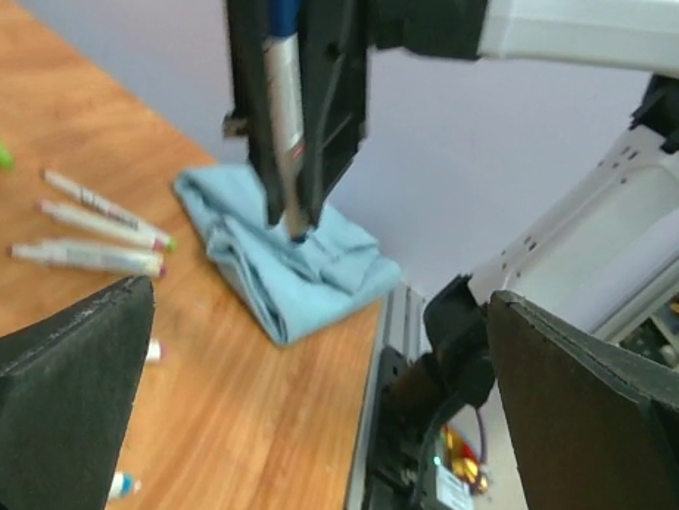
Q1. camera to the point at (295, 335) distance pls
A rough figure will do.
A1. 54cm

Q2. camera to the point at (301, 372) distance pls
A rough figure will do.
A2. 53cm

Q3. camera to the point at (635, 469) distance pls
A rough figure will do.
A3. 8cm

